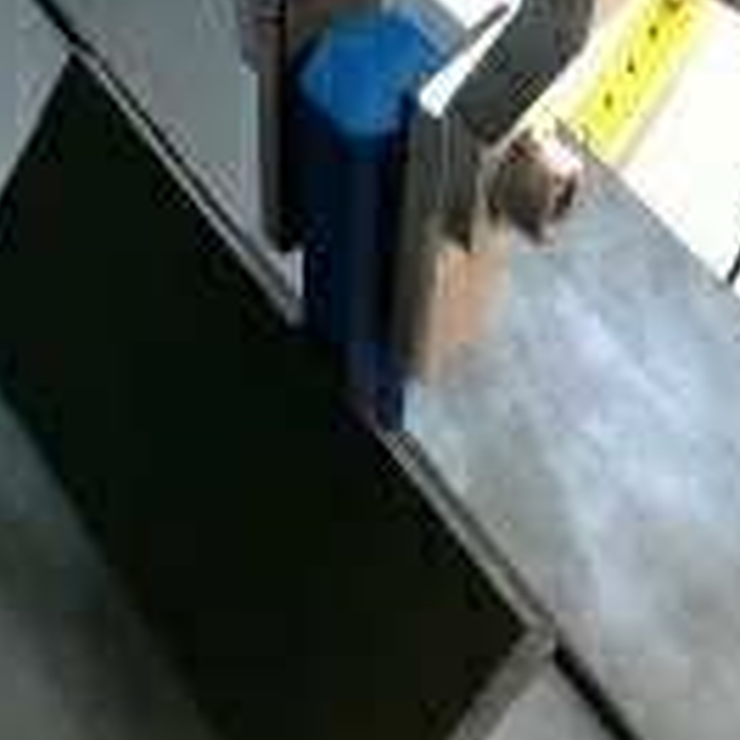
Which is farther away in this picture, the surface at x=344, y=669 or the surface at x=669, y=490?
The surface at x=669, y=490 is deeper.
Which lies at a shorter distance from the camera: the surface at x=574, y=249 or the surface at x=103, y=625?
Going with the surface at x=103, y=625.
The surface at x=462, y=440 or the surface at x=686, y=75, farther from camera?
The surface at x=686, y=75 is the farther one.
distance the surface at x=344, y=669 and the surface at x=333, y=496
Around 2.1 cm, point to point.
